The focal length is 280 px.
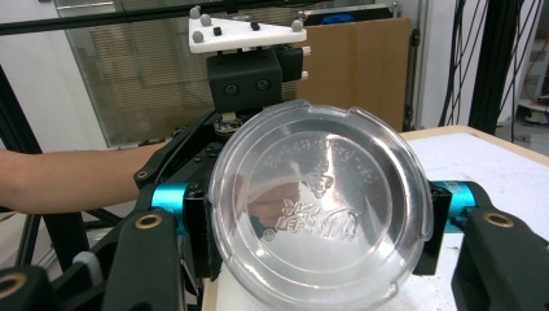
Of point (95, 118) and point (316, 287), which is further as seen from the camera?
point (95, 118)

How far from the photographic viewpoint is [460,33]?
1.199 metres

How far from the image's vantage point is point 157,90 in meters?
2.062

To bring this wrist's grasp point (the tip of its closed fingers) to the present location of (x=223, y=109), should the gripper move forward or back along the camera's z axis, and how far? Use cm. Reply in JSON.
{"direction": "forward", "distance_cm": 6.3}

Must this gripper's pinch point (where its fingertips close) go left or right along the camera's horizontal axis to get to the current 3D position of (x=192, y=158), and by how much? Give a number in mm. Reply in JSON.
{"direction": "left", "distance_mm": 55}

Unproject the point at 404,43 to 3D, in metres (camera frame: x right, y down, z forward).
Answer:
(0.805, -0.689, 1.729)

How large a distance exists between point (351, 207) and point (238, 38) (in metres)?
0.110

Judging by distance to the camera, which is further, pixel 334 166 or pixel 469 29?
pixel 469 29

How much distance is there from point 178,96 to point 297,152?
2175mm

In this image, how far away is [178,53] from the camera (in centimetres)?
199.5

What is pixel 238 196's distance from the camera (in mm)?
81

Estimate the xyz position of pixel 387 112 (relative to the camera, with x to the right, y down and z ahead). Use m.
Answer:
(0.758, -0.287, 1.875)

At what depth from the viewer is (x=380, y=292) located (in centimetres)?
7.3

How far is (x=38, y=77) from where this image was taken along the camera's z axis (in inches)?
75.53

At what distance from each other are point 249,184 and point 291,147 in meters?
0.017

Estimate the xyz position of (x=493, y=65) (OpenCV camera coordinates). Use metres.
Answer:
(0.925, -0.377, 1.175)

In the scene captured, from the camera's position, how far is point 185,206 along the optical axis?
8.0 cm

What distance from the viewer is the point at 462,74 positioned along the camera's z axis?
1.179m

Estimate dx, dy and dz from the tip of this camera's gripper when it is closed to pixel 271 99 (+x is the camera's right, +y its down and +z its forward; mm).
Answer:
(-11, -42, 64)

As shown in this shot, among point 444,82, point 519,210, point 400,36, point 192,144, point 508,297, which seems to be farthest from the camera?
point 444,82

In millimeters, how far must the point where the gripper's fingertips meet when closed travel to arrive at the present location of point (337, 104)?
1739

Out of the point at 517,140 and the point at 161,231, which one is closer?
the point at 161,231

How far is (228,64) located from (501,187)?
1.419ft

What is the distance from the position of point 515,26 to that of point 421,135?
3.068ft

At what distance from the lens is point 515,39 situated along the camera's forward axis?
114.6 centimetres

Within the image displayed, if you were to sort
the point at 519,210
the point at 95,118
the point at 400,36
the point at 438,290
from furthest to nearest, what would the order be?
the point at 95,118 > the point at 400,36 > the point at 519,210 > the point at 438,290
